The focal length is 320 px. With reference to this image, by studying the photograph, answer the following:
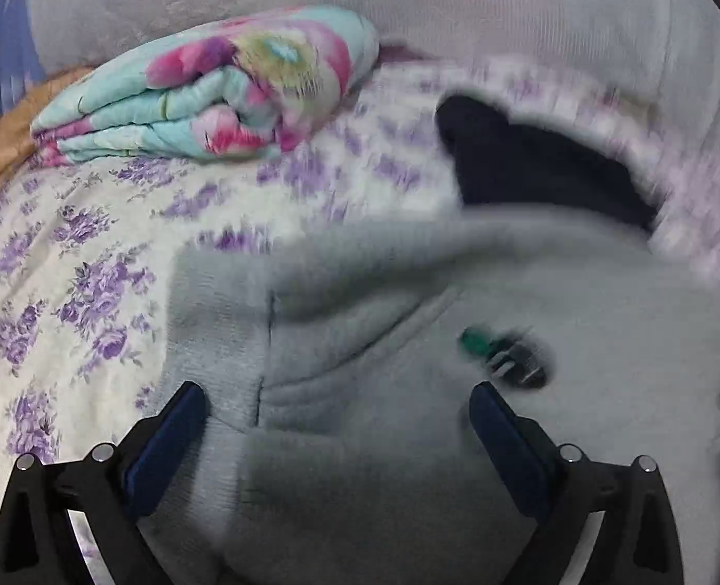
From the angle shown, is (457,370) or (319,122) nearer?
(457,370)

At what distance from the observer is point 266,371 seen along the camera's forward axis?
0.109m

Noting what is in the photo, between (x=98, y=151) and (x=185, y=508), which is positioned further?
(x=98, y=151)

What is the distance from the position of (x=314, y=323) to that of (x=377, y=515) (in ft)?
0.245

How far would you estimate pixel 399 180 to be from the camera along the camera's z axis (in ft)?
0.717

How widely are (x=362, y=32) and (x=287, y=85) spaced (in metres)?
0.304

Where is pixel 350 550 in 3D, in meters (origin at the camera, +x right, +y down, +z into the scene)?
(-0.001, 0.082, 0.077)

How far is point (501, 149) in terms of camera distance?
0.706 ft

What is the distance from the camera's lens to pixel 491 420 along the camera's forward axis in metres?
0.091

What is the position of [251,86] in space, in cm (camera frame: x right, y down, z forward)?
(-6.7, -13.4, 16.7)

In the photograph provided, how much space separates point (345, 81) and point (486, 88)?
26.0 centimetres

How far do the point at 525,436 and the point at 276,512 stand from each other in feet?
0.258

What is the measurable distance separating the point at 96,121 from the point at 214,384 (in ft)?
0.866

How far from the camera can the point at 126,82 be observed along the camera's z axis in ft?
0.521

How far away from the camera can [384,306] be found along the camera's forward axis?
13.5cm

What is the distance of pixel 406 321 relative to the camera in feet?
0.455

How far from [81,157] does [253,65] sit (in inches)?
7.63

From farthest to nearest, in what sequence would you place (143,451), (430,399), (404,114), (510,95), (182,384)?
1. (510,95)
2. (404,114)
3. (430,399)
4. (182,384)
5. (143,451)

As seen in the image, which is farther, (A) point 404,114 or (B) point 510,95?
(B) point 510,95

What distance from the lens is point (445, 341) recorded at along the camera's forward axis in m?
0.136

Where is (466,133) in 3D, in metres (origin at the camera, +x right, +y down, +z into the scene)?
(0.089, -0.129, 0.228)

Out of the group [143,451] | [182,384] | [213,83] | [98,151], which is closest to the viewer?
[143,451]

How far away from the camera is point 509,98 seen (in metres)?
0.373
